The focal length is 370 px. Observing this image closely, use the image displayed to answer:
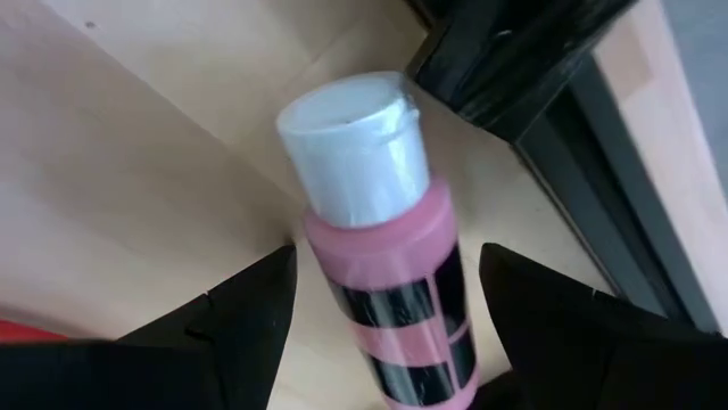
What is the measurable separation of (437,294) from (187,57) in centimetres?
8.3

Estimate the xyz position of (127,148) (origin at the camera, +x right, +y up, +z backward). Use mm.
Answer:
(-63, 15, -99)

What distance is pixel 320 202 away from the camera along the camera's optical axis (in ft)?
0.281

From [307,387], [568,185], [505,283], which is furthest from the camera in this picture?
[307,387]

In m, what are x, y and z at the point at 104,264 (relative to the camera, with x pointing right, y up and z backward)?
(-0.083, -0.019, -0.118)

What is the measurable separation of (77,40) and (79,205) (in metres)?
0.047

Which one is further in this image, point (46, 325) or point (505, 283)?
point (46, 325)

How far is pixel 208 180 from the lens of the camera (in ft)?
0.354

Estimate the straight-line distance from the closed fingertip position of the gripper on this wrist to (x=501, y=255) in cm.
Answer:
2.9

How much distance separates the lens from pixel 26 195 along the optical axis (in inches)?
4.00

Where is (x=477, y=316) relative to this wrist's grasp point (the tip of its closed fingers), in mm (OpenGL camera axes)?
(40, -30, -53)

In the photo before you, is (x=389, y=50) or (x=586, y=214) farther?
(x=586, y=214)

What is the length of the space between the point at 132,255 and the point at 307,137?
0.081 metres

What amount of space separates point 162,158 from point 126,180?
0.013 meters

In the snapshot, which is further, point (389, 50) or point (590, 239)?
point (590, 239)

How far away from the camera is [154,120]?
0.096 metres

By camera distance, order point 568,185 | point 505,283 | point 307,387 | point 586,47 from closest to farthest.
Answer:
1. point 586,47
2. point 505,283
3. point 568,185
4. point 307,387

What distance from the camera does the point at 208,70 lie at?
0.300 ft

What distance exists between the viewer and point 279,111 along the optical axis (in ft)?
0.327

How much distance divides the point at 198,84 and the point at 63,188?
50mm

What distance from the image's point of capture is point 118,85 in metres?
0.090

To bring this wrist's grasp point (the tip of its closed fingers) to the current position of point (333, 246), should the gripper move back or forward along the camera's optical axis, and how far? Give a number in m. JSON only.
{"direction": "back", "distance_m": 0.023}

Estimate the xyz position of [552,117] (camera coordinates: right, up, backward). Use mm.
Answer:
(50, 23, -97)

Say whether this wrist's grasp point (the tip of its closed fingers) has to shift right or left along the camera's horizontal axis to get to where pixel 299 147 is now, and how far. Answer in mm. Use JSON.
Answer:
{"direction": "left", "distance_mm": 24}

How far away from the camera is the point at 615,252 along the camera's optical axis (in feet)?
0.443

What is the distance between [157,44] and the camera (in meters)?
0.087
